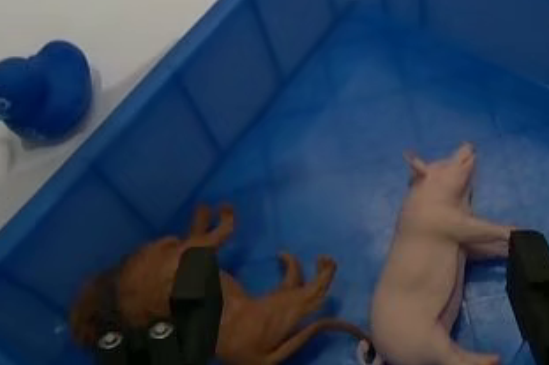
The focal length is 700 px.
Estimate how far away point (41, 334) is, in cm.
26.6
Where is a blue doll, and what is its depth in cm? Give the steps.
Location: (37, 94)
Opposite edges: (27, 58), (58, 140)
Apparent span = sqrt((58 - 27)^2 + (140 - 58)^2) = 88 px
Real span: about 4.4 cm
Distance = focal length * real span / apparent span = 700 * 4.4 / 88 = 35.0 cm
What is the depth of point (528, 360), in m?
0.201
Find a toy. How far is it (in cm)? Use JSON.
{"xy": [419, 295], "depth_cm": 25.4}
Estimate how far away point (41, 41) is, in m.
0.392
